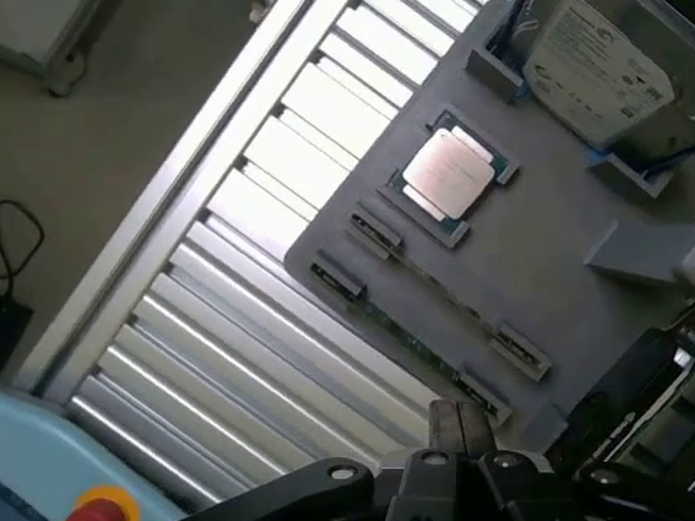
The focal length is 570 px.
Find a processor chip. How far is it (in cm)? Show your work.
Location: (449, 172)
Endpoints: (421, 206), (475, 142)
Span in pixels = √((475 - 421)² + (206 - 142)²) = 84 px
Actual span ≈ 4.8 cm
Depth = focal length · actual span / span in pixels = 570 · 4.8 / 84 = 32.6 cm
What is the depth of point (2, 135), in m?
1.21
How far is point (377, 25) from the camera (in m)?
0.35
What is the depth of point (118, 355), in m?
0.36
